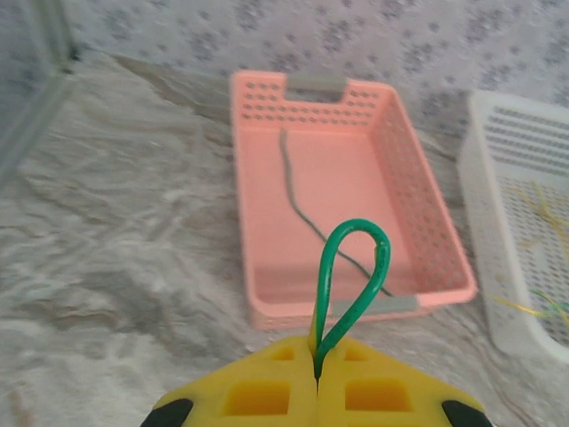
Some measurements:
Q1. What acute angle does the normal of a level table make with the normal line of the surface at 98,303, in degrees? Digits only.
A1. 0

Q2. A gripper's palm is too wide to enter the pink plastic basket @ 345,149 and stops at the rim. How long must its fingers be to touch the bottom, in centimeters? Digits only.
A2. 8.1

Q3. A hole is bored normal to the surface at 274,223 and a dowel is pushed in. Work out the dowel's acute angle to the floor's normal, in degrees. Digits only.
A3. 0

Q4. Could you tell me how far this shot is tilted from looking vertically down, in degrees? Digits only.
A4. 36

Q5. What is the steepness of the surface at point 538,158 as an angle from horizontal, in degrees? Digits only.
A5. 77

